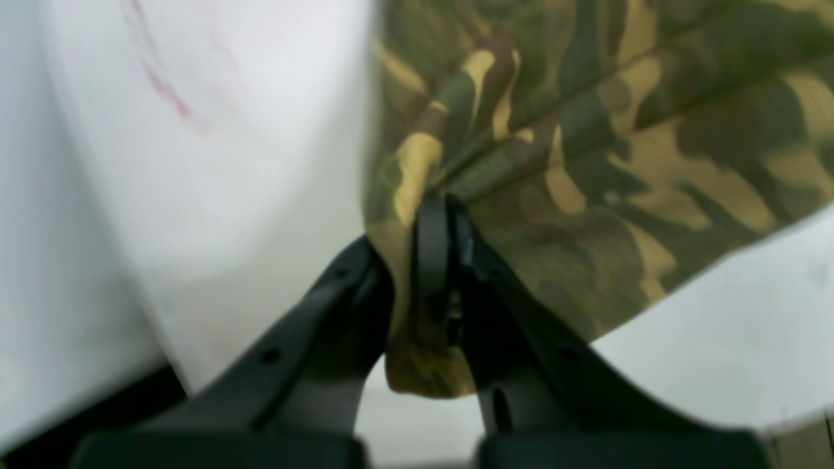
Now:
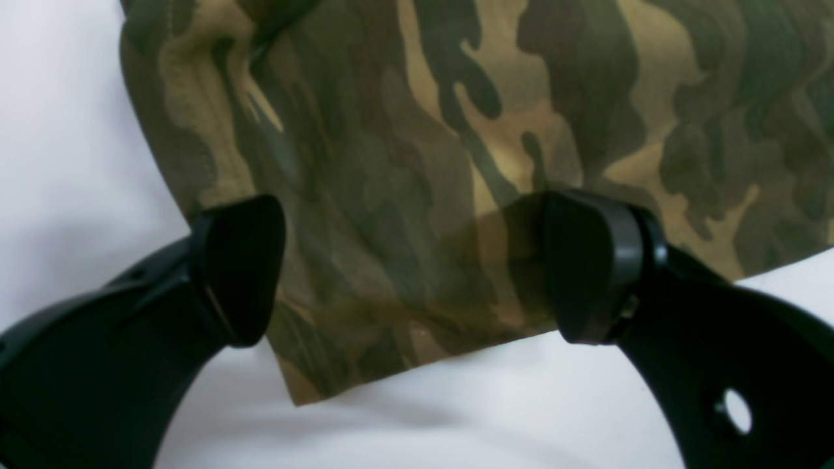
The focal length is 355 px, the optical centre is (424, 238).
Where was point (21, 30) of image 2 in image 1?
[257, 135]
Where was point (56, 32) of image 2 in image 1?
[276, 135]
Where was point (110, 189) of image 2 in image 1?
[303, 213]
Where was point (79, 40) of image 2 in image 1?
[288, 138]
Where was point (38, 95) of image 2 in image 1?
[266, 167]
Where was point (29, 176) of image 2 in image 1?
[259, 209]
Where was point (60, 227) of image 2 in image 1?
[275, 235]
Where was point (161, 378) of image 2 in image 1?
on the gripper
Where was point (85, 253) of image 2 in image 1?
[288, 249]
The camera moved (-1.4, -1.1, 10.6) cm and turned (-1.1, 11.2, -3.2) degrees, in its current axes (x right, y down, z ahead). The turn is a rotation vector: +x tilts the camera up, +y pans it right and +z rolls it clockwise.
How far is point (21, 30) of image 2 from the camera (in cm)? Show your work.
Same point in image 1: (257, 135)
Lens distortion: too large to triangulate
Depth by eye ≈ 13.5 cm
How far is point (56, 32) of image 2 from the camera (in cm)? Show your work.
Same point in image 1: (276, 135)
Lens distortion: too large to triangulate
Depth by eye ≈ 13.1 cm
